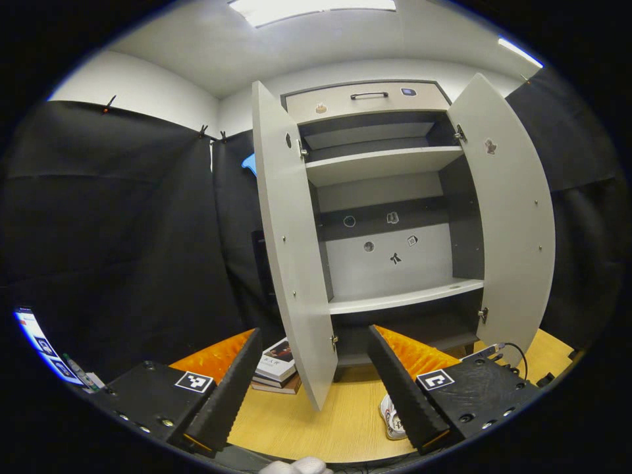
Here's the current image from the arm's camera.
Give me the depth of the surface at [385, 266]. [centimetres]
77.2
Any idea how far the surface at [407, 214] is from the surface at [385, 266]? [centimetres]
24.5
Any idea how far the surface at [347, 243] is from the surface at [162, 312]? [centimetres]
83.0
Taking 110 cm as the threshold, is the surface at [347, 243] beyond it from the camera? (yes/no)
no
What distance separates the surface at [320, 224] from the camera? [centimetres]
77.1
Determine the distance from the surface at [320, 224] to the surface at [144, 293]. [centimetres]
76.8
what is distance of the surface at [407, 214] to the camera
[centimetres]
74.4
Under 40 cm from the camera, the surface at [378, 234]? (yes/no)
no
